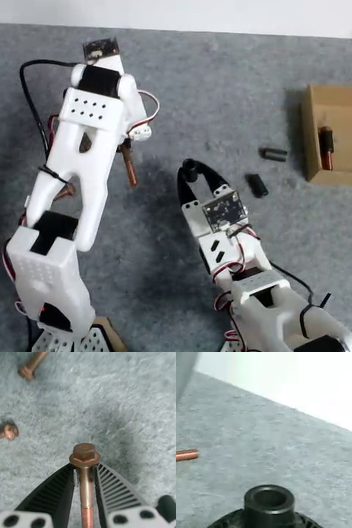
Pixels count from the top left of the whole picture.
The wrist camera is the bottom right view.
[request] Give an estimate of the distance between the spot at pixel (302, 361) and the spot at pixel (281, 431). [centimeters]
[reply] The distance is about 11.4cm.
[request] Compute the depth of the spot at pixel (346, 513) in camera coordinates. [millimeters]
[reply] The spot at pixel (346, 513) sits about 275mm away.
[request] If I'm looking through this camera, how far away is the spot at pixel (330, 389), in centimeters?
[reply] Roughly 43.2cm.
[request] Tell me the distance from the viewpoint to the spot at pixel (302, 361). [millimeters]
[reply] Around 438mm.
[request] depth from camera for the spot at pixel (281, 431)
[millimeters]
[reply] About 392mm.
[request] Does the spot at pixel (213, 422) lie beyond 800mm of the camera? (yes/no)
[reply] no
